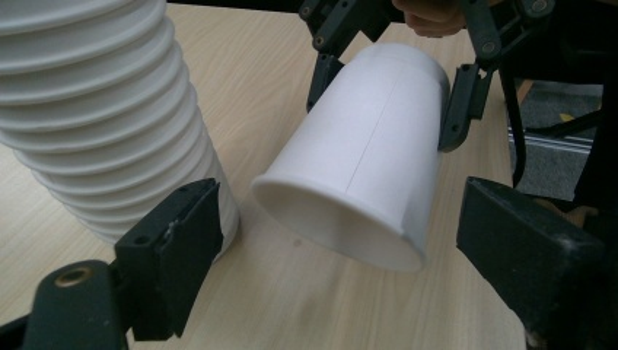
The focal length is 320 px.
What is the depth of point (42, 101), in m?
0.111
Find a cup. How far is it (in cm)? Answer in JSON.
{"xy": [344, 187], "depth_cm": 10.9}
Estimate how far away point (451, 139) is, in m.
0.140
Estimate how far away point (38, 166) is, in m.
0.137
